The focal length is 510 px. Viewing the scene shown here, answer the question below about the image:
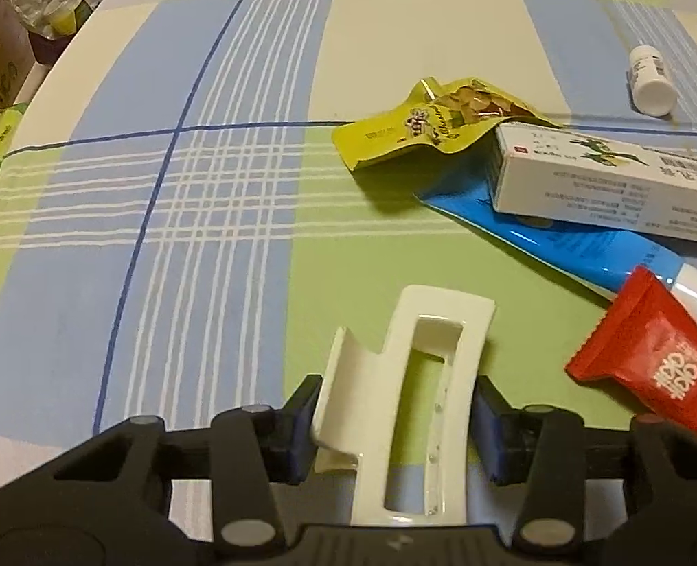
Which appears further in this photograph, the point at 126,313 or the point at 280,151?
the point at 280,151

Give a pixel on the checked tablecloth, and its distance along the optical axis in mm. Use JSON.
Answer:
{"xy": [209, 208], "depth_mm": 231}

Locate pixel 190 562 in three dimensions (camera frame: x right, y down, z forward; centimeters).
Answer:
(-2.0, 3.5, 5.5)

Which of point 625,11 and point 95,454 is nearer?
point 95,454

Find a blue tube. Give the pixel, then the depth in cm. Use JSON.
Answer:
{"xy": [557, 244], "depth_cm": 19.4}

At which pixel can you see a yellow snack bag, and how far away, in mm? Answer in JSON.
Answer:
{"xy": [426, 127], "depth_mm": 222}

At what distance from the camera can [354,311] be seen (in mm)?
197

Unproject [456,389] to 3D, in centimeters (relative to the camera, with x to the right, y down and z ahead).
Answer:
(3.0, 3.0, 13.9)

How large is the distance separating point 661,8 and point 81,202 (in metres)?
0.464

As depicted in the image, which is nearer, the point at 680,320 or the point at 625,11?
the point at 680,320

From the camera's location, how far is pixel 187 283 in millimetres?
209

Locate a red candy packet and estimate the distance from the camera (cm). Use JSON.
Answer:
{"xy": [667, 367], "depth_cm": 14.8}

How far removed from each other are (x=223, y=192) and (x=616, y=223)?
0.178 metres

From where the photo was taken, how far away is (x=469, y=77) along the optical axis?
10.89 inches

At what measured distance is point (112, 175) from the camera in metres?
0.248

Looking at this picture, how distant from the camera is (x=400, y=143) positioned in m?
0.216

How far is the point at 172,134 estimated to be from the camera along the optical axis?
10.33 inches

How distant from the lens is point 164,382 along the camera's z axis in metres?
0.184

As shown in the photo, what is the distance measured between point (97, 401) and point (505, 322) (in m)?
0.162

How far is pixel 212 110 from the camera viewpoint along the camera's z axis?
0.890ft

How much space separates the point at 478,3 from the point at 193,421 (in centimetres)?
33.5

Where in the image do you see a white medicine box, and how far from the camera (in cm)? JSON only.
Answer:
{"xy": [620, 187], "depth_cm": 18.1}
